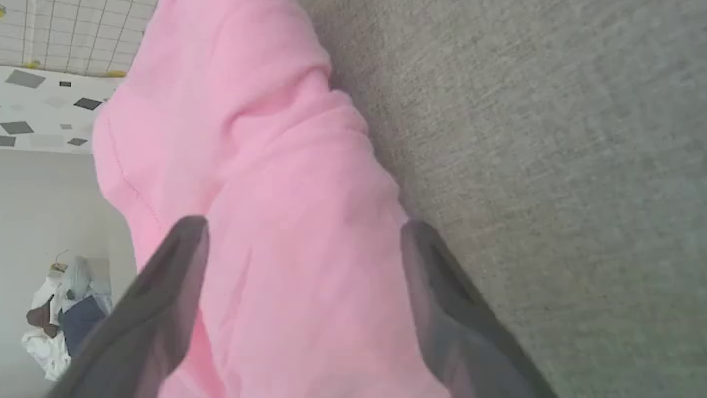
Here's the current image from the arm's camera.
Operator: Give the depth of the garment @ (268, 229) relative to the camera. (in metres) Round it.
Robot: ~0.14 m
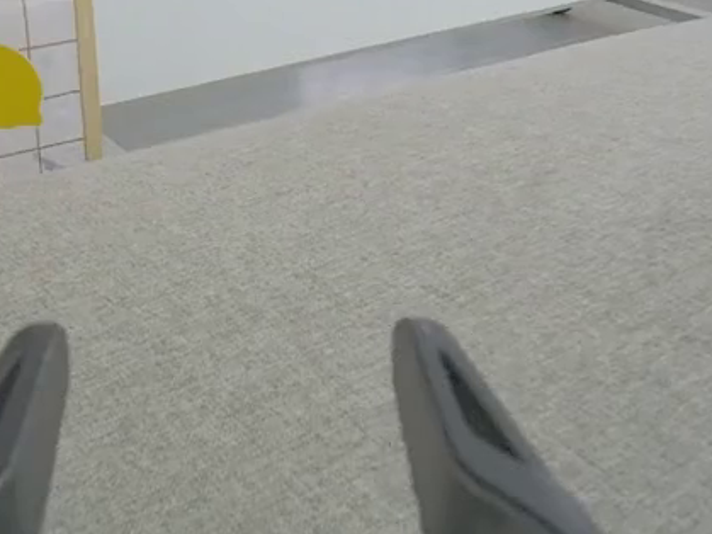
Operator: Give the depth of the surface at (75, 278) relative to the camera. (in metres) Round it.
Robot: ~0.22 m
